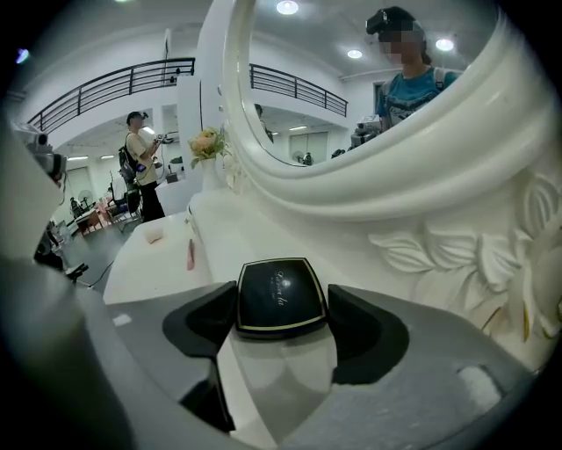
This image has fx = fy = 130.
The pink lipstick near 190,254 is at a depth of 11.0 inches.
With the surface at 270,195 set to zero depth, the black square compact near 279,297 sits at -3.1 inches.
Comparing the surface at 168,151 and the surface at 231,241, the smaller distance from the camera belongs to the surface at 231,241.
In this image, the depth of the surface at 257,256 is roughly 6.2 inches.
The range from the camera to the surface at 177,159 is 80.3 inches.
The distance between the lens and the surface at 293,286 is 4.0 inches.
